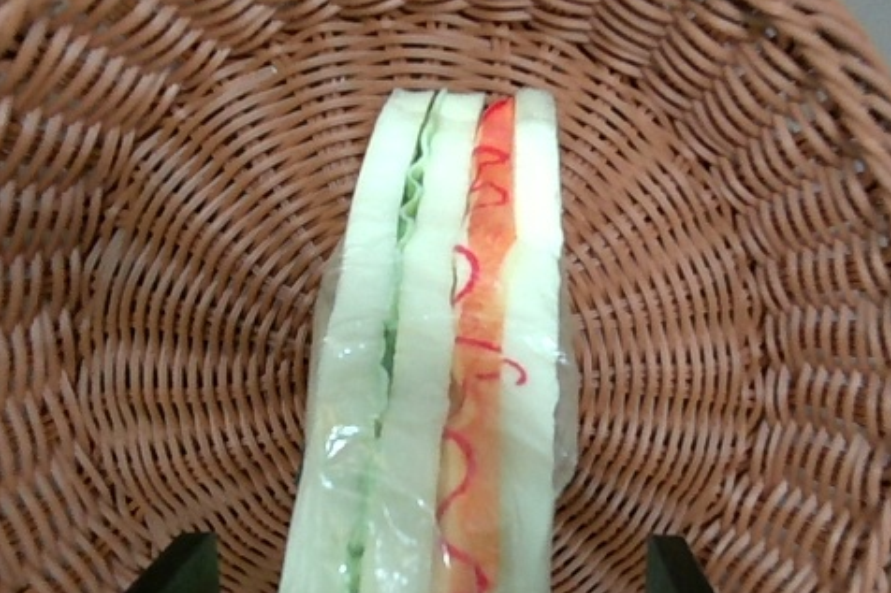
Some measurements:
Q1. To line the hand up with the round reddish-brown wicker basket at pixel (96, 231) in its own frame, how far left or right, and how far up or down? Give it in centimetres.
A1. left: 11.0 cm; up: 6.7 cm

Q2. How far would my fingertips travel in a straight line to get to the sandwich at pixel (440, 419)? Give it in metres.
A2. ~0.040 m

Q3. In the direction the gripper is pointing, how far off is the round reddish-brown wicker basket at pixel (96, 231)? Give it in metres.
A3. ~0.073 m

